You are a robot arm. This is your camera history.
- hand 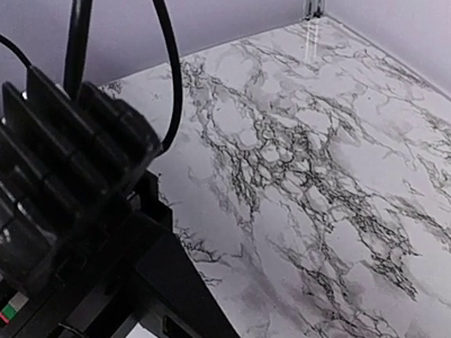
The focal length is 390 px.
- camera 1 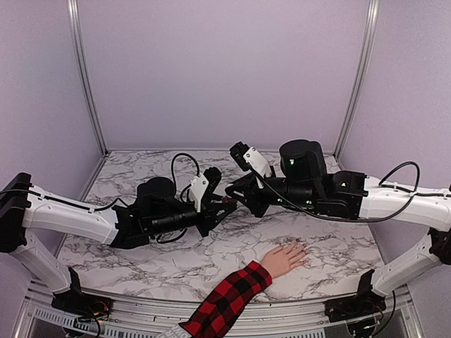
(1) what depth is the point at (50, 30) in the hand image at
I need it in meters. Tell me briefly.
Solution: Maybe 0.584 meters.
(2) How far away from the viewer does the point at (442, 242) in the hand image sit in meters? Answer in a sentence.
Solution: It's roughly 0.400 meters from the lens.
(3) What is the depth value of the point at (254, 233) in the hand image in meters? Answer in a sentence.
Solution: I'd estimate 0.427 meters.
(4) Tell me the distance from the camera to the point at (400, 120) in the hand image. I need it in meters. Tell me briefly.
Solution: Around 0.546 meters.
